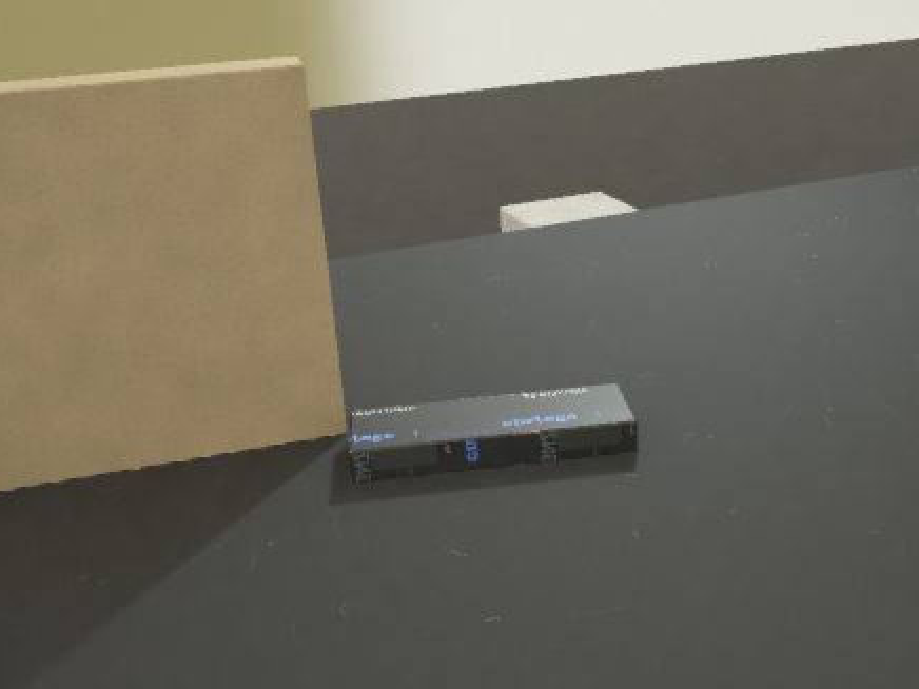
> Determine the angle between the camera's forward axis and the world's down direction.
69 deg
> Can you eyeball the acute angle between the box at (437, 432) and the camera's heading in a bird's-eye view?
88 deg
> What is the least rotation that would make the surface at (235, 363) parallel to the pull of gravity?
0 deg
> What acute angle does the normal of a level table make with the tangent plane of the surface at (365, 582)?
90 deg
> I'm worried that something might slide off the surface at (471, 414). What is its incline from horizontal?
0 deg
